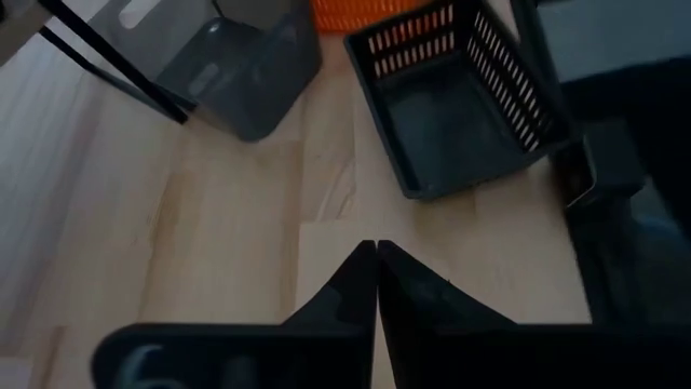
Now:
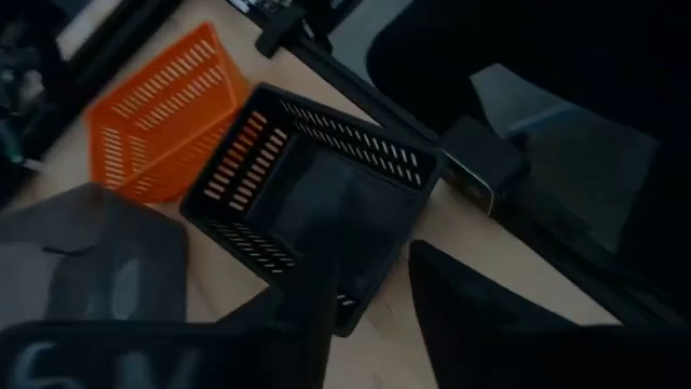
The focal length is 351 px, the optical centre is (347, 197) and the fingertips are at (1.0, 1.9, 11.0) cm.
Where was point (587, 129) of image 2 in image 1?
out of view
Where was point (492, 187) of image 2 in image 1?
[596, 185]
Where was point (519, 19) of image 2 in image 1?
out of view
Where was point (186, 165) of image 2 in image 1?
[365, 13]
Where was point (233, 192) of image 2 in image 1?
[384, 57]
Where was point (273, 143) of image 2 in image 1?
[440, 43]
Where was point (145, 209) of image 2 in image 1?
[315, 21]
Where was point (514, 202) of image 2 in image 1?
[606, 208]
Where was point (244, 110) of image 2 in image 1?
out of view
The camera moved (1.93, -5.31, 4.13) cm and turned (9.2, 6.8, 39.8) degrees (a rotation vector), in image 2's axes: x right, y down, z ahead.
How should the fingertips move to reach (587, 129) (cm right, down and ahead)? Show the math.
Same point in image 1: out of view, so can't triangulate
Depth: about 21.7 cm
Right of the camera: about 15.1 cm
Down from the camera: about -4.3 cm
From the fingertips = (right, down, depth) - fingertips = (15.1, -4.3, 21.7) - (1.0, 1.9, 11.0) = (14.1, -6.2, 10.7) cm
Between the fingers? no
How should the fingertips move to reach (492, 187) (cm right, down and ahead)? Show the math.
Same point in image 1: (596, 185)
Lens distortion: small
Without the rotation = (596, 185) rotated by (-9.2, -6.8, -39.8) degrees = (495, 106)
Shift in y = 106 - 187 = -81 px
Pixels from centre = 106 - 197 = -91 px
Depth = (focal length * move down - pixels from centre * move ahead) / shift = (351 * (-5.31) - (-91) * 4.13) / (-81) = (-1863.81 - (-375.83)) / (-81) = -1487.98 / (-81) = 18.4 cm
Right of the camera = (x - centre x) * depth / focal length = (492 - 347) * 18.4 / 351 = 7.6 cm
Down from the camera = (y - centre y) * depth / focal length = (187 - 197) * 18.4 / 351 = -0.5 cm
From the fingertips = (right, down, depth) - fingertips = (7.6, -0.5, 18.4) - (1.0, 1.9, 11.0) = (6.6, -2.4, 7.4) cm
Between the fingers? no
